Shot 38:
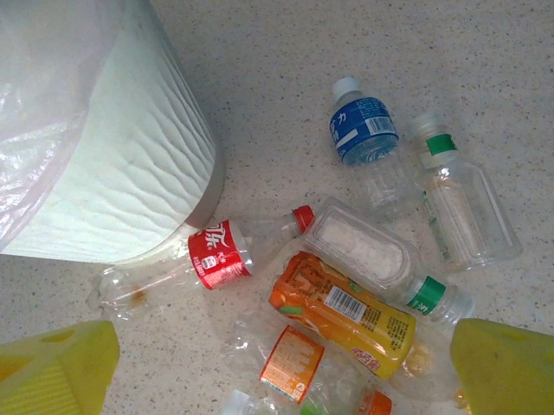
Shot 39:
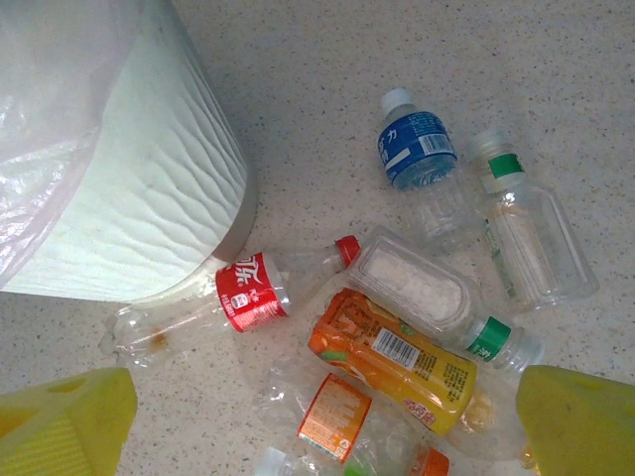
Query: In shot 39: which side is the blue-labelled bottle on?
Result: Right
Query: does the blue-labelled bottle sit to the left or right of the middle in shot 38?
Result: Right
